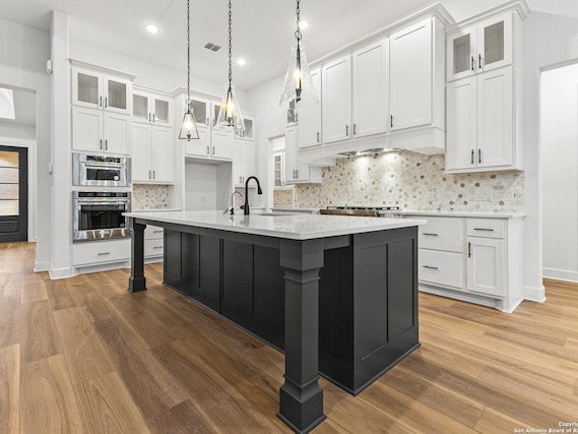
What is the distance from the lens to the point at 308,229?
141 centimetres

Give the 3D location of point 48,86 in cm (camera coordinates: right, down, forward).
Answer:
(-339, -183, 421)

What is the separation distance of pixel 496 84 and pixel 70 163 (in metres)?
4.98

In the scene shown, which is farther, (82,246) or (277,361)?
(82,246)

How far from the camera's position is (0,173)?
704 cm

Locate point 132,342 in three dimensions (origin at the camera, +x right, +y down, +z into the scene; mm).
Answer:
(-1097, 873, 2122)

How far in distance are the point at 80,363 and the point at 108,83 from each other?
12.8 ft

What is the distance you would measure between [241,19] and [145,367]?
13.7ft

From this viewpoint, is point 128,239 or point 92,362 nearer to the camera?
point 92,362

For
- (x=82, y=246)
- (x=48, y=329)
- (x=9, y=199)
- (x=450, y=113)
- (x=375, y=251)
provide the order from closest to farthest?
(x=375, y=251) < (x=48, y=329) < (x=450, y=113) < (x=82, y=246) < (x=9, y=199)

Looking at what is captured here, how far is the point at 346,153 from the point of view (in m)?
4.40

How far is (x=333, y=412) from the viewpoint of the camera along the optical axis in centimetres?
144

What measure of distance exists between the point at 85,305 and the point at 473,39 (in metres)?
4.62

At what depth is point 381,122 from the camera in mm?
3743

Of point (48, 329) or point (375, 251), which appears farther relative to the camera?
point (48, 329)

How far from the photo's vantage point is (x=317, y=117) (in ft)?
14.8

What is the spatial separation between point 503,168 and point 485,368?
2.01 m

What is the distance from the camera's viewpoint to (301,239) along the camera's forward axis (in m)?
1.25

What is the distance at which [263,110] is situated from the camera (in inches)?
245

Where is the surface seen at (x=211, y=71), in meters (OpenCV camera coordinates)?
(-1.43, -2.68, 5.65)

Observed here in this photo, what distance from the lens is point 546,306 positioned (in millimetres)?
2985

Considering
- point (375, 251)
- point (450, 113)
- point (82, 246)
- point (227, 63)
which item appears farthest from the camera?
point (227, 63)

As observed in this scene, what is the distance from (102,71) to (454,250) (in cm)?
495
